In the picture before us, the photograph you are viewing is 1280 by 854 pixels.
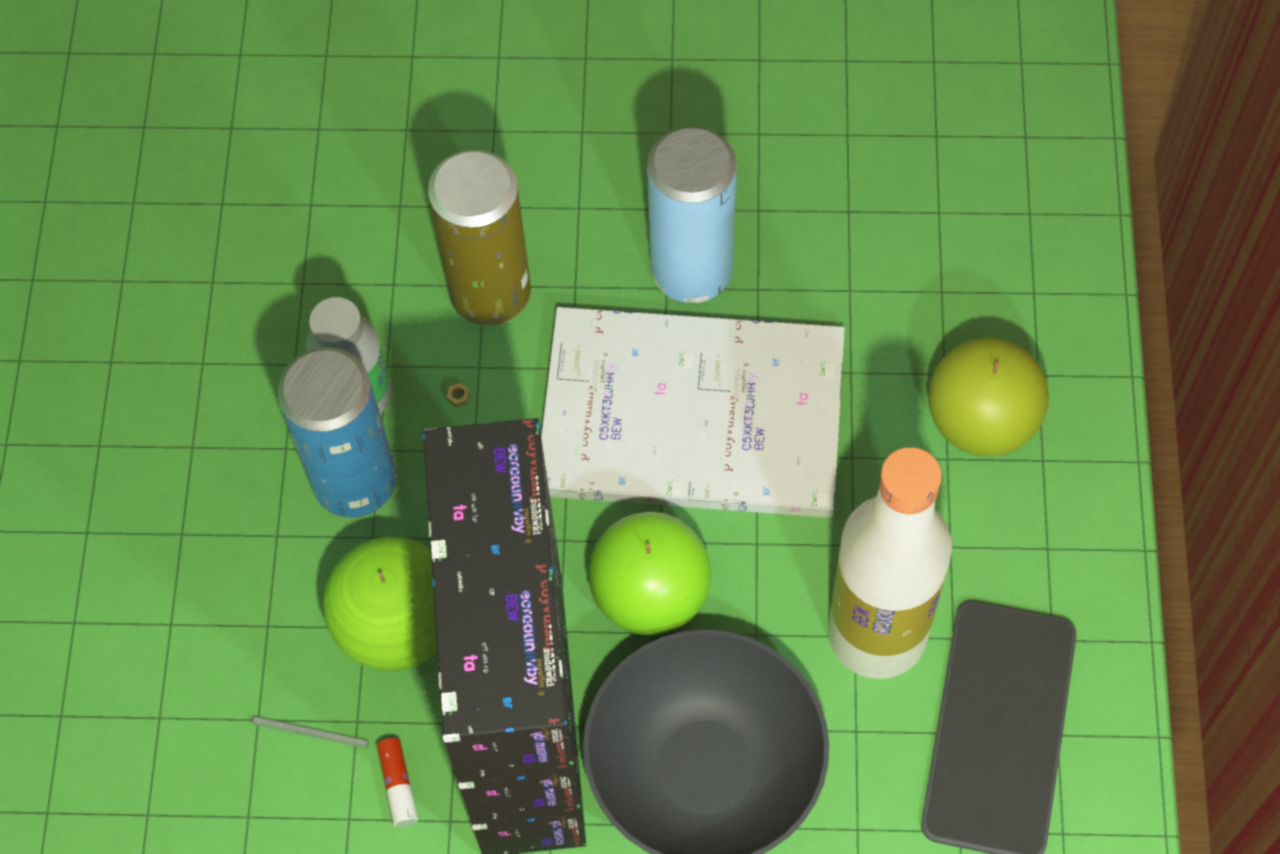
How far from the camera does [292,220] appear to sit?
149.1 centimetres

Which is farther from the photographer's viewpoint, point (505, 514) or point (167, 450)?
point (167, 450)

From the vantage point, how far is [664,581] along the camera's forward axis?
1.309 meters

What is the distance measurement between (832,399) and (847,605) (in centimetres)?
18.3

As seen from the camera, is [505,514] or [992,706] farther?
[992,706]

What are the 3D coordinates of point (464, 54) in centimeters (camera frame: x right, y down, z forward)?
(-12.0, -25.4, 154.4)

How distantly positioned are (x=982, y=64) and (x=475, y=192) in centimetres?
39.5

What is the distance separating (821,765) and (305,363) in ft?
1.220

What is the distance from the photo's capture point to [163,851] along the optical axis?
4.305 ft

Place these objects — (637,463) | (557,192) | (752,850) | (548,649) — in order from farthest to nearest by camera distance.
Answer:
(557,192)
(637,463)
(752,850)
(548,649)

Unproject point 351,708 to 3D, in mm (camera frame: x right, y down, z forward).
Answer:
(-171, 167, 1347)

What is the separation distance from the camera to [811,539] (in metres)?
1.386

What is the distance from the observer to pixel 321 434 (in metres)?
1.285

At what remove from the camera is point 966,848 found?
4.265ft

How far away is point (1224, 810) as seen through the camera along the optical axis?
205.9 cm

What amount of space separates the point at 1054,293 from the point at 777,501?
23.6 cm

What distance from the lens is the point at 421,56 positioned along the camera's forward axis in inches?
60.77
